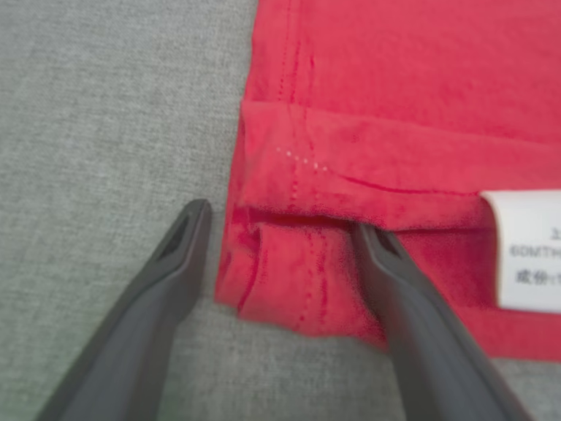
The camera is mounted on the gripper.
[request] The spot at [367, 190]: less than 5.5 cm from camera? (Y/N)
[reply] N
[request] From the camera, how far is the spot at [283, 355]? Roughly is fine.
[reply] 9 cm
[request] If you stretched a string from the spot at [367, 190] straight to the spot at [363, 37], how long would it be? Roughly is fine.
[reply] 7 cm
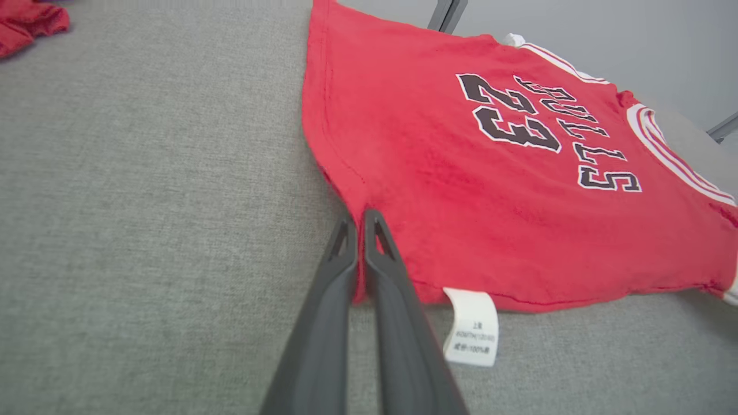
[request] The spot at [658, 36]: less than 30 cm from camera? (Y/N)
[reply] N
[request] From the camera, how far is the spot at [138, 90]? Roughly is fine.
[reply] 17 cm
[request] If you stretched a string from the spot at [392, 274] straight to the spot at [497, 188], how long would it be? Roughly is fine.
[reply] 15 cm
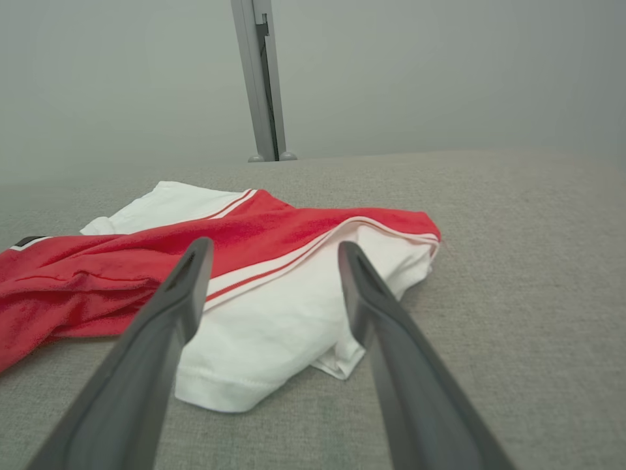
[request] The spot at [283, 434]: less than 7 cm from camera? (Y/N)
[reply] N
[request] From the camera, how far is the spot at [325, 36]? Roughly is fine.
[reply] 55 cm
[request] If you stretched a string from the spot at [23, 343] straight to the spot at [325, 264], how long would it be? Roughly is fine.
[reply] 19 cm
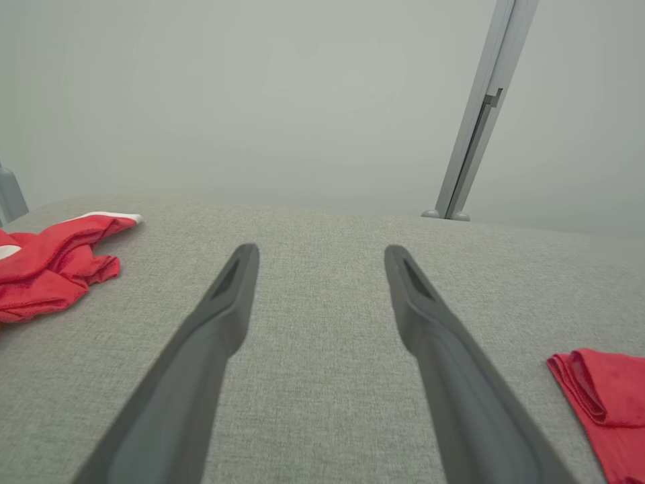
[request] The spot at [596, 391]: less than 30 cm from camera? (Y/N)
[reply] Y
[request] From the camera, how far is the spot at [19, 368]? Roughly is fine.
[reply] 20 cm
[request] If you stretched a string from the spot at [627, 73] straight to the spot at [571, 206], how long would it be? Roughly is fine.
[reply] 28 cm
